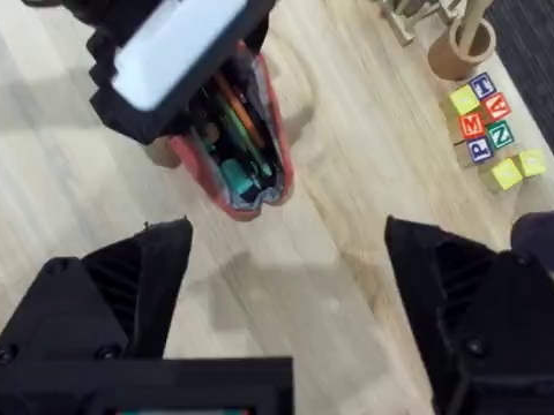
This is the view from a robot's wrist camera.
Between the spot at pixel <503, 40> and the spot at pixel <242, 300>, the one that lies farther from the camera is the spot at pixel <503, 40>.
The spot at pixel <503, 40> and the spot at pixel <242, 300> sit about 1468 mm from each other.
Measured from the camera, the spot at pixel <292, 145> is 516 mm away.
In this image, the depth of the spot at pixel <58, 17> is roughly 504 mm.
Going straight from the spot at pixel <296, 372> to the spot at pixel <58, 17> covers 506 mm.
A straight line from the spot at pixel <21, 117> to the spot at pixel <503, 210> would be 597 mm long.
